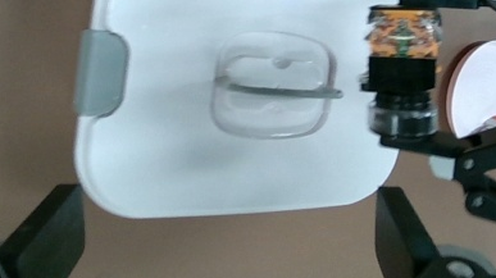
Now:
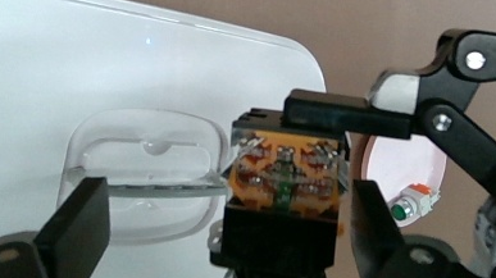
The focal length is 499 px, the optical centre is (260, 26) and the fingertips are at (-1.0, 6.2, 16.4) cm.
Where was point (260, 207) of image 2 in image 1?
[389, 55]
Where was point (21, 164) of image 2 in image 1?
[186, 72]
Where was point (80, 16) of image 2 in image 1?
out of view
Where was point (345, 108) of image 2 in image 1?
out of view
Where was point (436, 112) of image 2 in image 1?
out of view
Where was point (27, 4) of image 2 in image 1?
out of view
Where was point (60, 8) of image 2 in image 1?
out of view
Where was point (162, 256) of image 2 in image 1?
[286, 151]
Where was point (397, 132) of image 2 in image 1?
[469, 5]
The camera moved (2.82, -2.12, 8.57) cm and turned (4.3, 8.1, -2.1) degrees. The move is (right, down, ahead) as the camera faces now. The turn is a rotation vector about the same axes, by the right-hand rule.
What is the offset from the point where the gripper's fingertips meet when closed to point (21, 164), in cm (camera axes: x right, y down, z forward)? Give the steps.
Match in image 1: (186, 72)
Lens distortion: small
Without the rotation = (186, 72) rotated by (-4.3, -8.1, 2.1) degrees = (108, 108)
Disparity in x = 108 - 21 = 87 px
Pixels from centre = 108 - 260 = -152 px
Depth = (focal length × move right - pixels from centre × move ahead) / disparity = (499 × 2.82 - (-152) × 8.57) / 87 = (1407.18 - (-1302.64)) / 87 = 2709.82 / 87 = 31.1 cm
Right of the camera ≈ -15.1 cm
Down from the camera ≈ 8.7 cm
Offset = (right, down, depth) - fingertips = (-15.1, 8.7, 31.1) - (-1.0, 6.2, 16.4) = (-14.1, 2.5, 14.7) cm
If I closed now, would that point be between the fingertips? no
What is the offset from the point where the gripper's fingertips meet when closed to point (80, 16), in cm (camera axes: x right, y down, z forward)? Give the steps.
Match in image 1: out of view, so can't triangulate
Depth ≈ 31.8 cm
Right of the camera = (x - centre x) × depth / focal length = (80 - 260) × 31.8 / 499 = -11.5 cm
Down from the camera = (y - centre y) × depth / focal length = (16 - 26) × 31.8 / 499 = -0.6 cm
Offset = (right, down, depth) - fingertips = (-11.5, -0.6, 31.8) - (-1.0, 6.2, 16.4) = (-10.5, -6.8, 15.4) cm
If I closed now, would that point be between the fingertips? no
